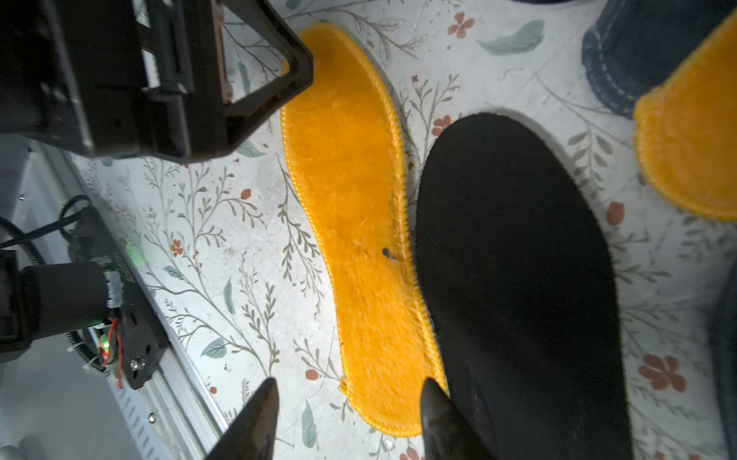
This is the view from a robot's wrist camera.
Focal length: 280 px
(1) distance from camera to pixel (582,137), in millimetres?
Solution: About 131mm.
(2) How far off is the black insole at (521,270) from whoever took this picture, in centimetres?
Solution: About 13.5cm.
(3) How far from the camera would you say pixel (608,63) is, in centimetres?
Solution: About 12.3cm.
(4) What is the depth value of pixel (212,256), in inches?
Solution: About 9.0in.
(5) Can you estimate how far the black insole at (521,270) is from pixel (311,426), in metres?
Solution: About 0.162m.
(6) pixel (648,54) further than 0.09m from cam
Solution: Yes.
